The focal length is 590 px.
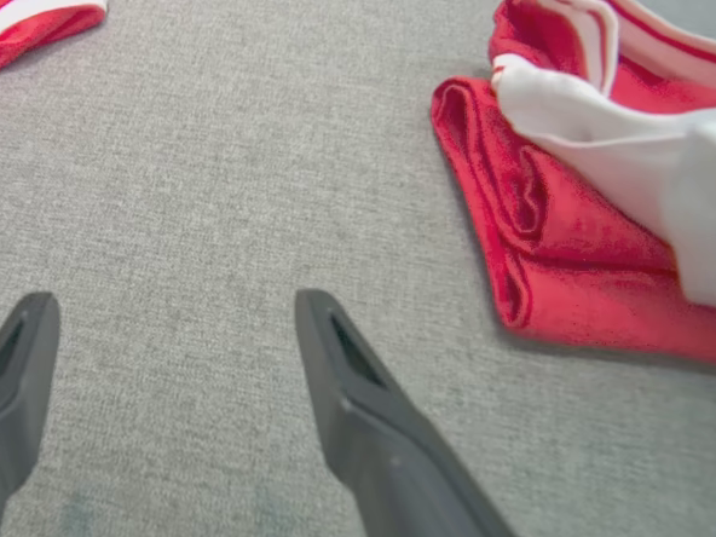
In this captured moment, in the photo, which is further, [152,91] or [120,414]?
[152,91]

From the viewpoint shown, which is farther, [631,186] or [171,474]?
[631,186]

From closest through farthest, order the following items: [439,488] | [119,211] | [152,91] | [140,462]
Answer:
[439,488]
[140,462]
[119,211]
[152,91]

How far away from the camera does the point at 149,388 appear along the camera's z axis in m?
0.149

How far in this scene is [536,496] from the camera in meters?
0.162

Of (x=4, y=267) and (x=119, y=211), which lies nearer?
(x=4, y=267)

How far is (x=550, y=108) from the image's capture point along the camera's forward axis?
19.4cm

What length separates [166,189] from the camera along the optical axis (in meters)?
0.188

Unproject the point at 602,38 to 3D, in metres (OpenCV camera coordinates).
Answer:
(0.075, -0.073, 0.211)

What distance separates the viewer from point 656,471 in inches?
6.85

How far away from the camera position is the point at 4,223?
0.166 m

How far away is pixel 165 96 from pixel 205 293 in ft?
0.307

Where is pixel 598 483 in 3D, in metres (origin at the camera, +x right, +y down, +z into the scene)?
(0.058, 0.054, 0.168)

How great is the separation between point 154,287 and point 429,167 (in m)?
0.108

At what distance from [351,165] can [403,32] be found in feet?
0.340

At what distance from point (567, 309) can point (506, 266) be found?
2.1 cm

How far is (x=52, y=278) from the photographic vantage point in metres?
0.159

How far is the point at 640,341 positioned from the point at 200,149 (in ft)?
0.477

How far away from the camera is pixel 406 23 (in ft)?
0.957

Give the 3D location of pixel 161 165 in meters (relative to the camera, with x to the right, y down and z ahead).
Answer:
(-0.066, -0.036, 0.195)

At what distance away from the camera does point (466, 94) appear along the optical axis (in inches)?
8.83

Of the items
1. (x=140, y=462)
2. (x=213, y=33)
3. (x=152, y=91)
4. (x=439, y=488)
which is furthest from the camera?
(x=213, y=33)

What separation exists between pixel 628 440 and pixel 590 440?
1.0 centimetres
